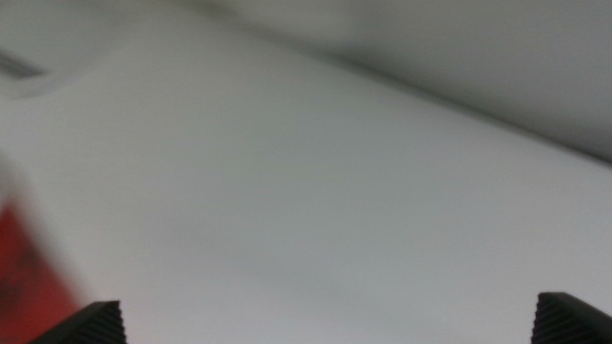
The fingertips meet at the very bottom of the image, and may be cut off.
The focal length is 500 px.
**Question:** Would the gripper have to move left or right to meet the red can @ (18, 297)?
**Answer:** left

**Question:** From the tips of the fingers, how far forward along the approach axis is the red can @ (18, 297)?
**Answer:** 11cm

